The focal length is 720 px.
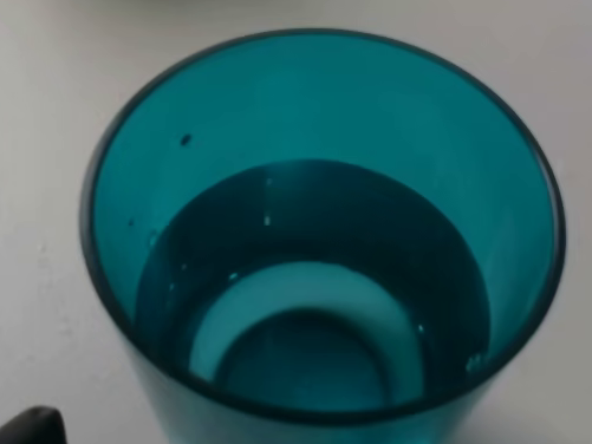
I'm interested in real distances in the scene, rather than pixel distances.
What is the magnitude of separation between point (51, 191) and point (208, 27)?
0.290 ft

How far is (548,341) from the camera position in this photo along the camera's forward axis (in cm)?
20.9

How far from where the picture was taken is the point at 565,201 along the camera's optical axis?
0.239 metres

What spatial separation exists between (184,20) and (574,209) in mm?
157

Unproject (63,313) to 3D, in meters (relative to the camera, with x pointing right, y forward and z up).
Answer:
(-0.067, 0.212, -0.027)

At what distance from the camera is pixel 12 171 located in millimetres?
237

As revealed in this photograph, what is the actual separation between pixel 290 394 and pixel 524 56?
0.165m

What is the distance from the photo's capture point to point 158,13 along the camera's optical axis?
279mm

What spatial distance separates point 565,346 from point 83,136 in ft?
0.550

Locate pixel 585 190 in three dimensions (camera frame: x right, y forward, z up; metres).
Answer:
(0.098, 0.242, 0.011)

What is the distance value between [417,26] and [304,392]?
15.9 cm

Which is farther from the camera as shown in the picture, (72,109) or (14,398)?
(72,109)

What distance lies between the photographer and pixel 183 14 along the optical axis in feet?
0.916

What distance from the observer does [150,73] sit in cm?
26.2

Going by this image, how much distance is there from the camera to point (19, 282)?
0.216 meters

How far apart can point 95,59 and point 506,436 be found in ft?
0.616

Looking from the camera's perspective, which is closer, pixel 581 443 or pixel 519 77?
pixel 581 443

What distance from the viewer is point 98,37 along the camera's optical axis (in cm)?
27.1

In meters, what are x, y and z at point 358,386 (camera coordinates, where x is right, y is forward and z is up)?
(0.017, 0.190, -0.044)

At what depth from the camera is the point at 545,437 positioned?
0.192 meters

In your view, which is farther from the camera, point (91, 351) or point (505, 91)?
point (505, 91)
